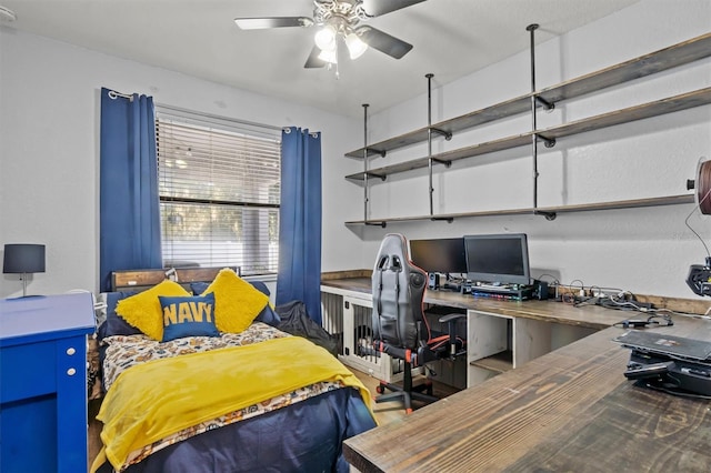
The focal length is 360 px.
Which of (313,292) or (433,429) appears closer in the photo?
(433,429)

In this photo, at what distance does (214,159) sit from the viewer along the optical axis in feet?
10.9

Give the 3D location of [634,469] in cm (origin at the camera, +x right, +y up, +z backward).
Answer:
(43, -36, -55)

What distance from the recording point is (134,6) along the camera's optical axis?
86.9 inches

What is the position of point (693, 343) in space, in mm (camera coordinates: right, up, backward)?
(869, -275, -918)

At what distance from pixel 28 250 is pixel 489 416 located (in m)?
2.81

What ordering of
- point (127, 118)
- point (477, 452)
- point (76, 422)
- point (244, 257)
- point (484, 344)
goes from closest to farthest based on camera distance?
point (477, 452), point (76, 422), point (484, 344), point (127, 118), point (244, 257)

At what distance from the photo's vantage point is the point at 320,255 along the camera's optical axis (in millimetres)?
3742

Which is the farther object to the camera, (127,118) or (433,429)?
(127,118)

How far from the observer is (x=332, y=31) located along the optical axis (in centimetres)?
202

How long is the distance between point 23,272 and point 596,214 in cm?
370

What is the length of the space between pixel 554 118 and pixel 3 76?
383cm

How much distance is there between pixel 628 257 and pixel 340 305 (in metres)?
2.46

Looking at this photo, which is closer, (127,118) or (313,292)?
(127,118)

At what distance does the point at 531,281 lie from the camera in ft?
8.05

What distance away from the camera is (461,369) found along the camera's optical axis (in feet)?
9.31

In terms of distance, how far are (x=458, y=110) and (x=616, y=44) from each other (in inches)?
47.0

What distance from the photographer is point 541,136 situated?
8.25 feet

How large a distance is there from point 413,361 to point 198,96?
286 centimetres

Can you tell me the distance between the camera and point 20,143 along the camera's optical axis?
2465mm

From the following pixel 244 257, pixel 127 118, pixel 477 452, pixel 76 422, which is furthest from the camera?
pixel 244 257

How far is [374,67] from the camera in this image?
2988 mm

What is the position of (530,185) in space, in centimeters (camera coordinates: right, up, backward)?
(134, 39, -274)
